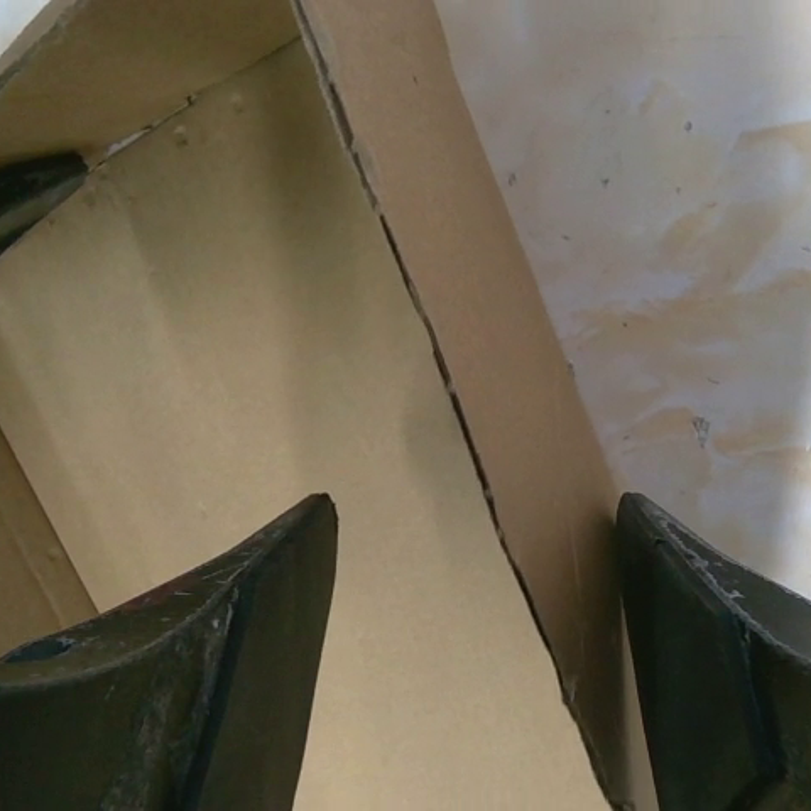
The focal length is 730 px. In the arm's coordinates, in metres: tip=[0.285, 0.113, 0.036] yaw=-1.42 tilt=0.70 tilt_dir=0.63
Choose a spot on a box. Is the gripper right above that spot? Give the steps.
Box: at (254, 337)
Going straight down, the gripper lands at: (513, 476)
Offset right in the picture ≈ -0.068 m
Offset up in the picture ≈ 0.029 m
Picture right, in the arm's axes = (cos(yaw), sin(yaw)) = (cos(-1.42), sin(-1.42)) = (0.150, -0.989)
Picture up, in the arm's axes = (-sin(yaw), cos(yaw)) = (0.989, 0.150)
Move = offset right × picture right + offset up × picture up = -0.068 × (0.150, -0.989) + 0.029 × (0.989, 0.150) = (0.018, 0.072) m
New position = tip + move = (0.285, 0.113) + (0.018, 0.072) = (0.303, 0.185) m
Length of the move = √(0.018² + 0.072²) = 0.074 m
Lined up (within 0.02 m)? 0.074 ≥ 0.02, so no
